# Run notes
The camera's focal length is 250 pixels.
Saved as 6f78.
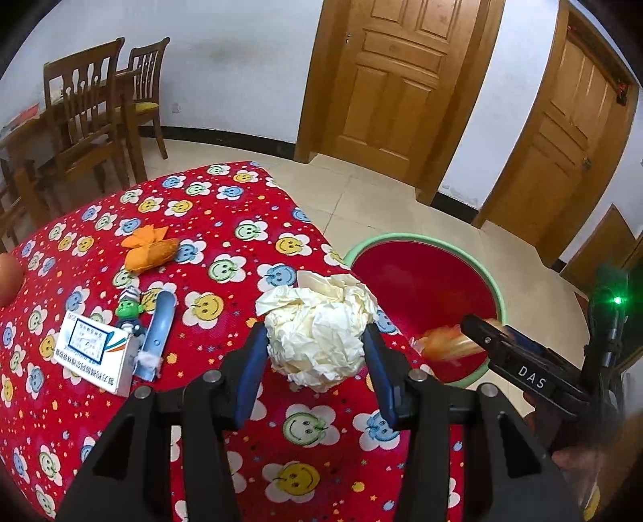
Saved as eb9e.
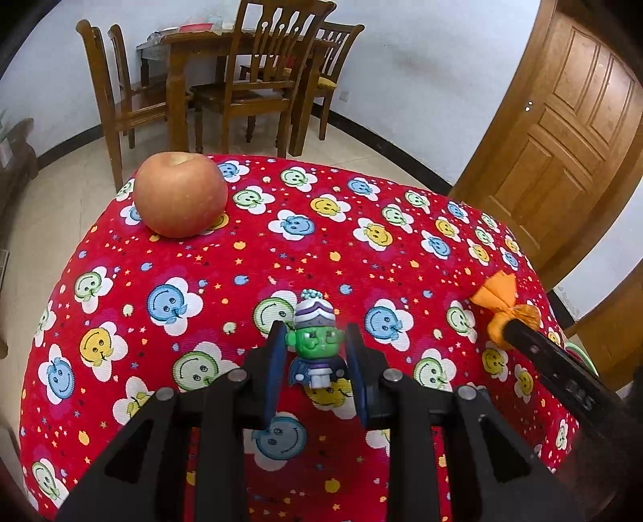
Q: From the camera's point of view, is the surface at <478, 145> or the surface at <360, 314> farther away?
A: the surface at <478, 145>
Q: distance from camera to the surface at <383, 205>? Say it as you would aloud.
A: twenty-five centimetres
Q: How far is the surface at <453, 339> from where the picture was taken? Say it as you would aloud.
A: seventeen centimetres
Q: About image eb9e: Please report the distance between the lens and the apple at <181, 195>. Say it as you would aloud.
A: fifteen centimetres
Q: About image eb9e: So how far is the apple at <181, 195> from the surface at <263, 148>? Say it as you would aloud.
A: one hundred forty-five centimetres
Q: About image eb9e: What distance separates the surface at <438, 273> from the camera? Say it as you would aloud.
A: twenty-one centimetres
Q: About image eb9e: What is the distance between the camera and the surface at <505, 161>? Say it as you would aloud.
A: one hundred twenty-one centimetres
